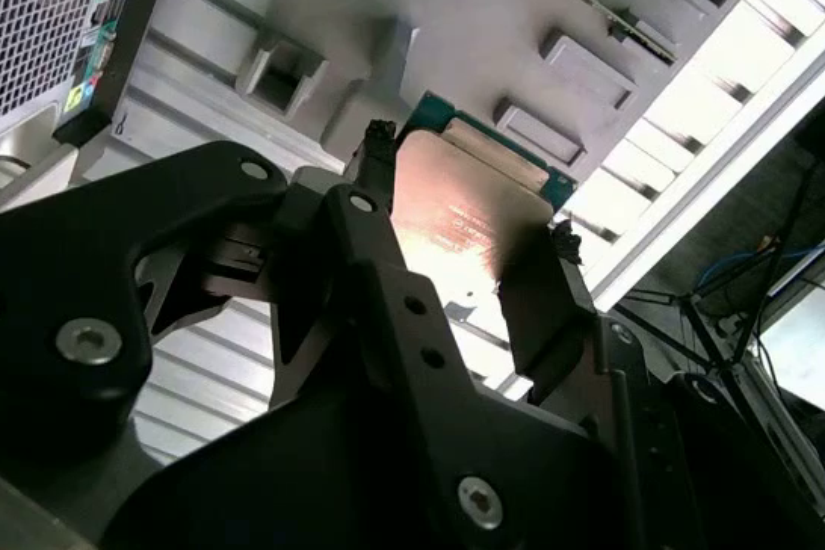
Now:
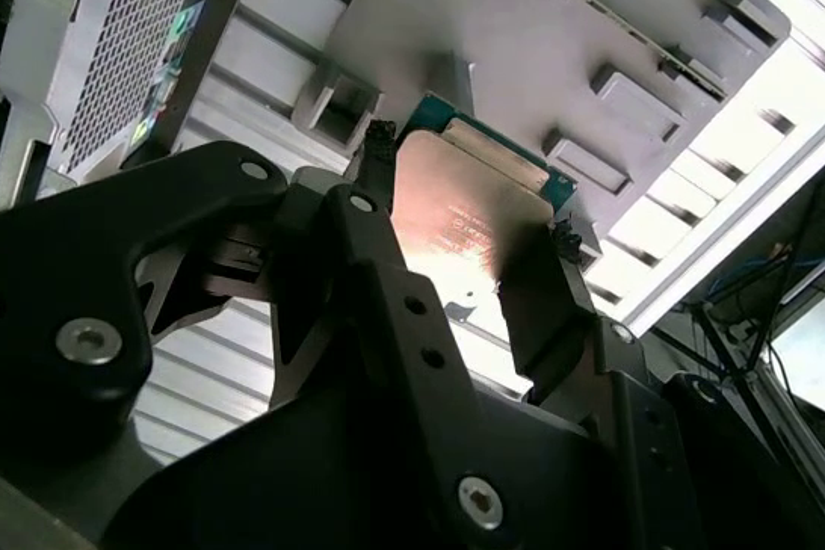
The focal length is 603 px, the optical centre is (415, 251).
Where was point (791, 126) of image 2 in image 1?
[748, 95]
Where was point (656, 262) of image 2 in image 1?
[616, 238]
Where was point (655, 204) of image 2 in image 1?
[612, 177]
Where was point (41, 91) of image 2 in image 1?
out of view
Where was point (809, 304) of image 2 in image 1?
[797, 297]
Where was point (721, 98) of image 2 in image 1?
[671, 63]
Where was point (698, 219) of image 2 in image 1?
[657, 194]
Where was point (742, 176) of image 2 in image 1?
[700, 147]
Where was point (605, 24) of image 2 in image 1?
out of view
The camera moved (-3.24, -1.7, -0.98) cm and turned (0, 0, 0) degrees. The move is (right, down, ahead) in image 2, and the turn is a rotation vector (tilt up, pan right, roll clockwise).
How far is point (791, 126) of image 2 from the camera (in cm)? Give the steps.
In image 1: (748, 95)
Lens distortion: small
Without the rotation = (748, 95) rotated by (0, 0, 0) degrees = (748, 95)
Shift in x = 748 − 791 = -43 px
Pixels from centre = 748 − 415 = 333 px
Depth = (focal length × move right − pixels from centre × move ahead) / shift = (603 × (-3.24) − 333 × (-0.98)) / (-43) = (-1953.72 − (-326.34)) / (-43) = -1627.38 / (-43) = 37.8 cm
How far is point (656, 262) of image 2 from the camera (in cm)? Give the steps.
In image 1: (616, 238)
Lens distortion: small
Without the rotation = (616, 238) rotated by (0, 0, 0) degrees = (616, 238)
Shift in x = 616 − 656 = -40 px
Pixels from centre = 616 − 415 = 201 px
Depth = (focal length × move right − pixels from centre × move ahead) / shift = (603 × (-3.24) − 201 × (-0.98)) / (-40) = (-1953.72 − (-196.98)) / (-40) = -1756.74 / (-40) = 43.9 cm
